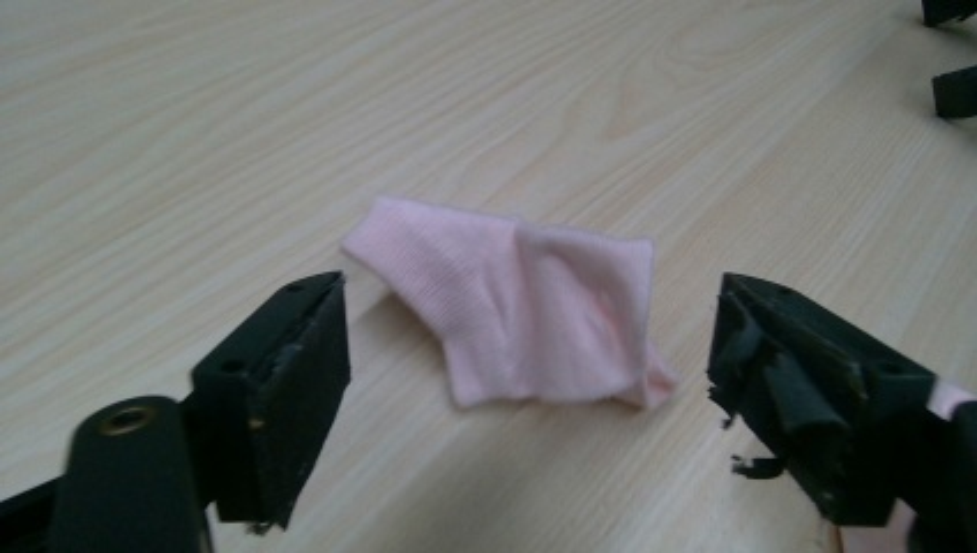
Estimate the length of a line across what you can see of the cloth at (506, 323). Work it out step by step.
Real size ≈ 5.2 cm
Edges: (494, 397), (524, 222)
Size in the image = √((524 − 494)² + (397 − 222)²) = 178 px
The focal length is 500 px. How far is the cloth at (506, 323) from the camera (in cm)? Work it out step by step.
Depth = focal length × real size ÷ size in the image = 500 × 5.2 ÷ 178 = 14.6 cm
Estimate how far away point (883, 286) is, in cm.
19.3
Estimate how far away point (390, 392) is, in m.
0.151
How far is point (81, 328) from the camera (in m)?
0.152
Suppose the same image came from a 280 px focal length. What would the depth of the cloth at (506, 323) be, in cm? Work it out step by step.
Depth = focal length × real size ÷ size in the image = 280 × 5.2 ÷ 178 = 8.2 cm
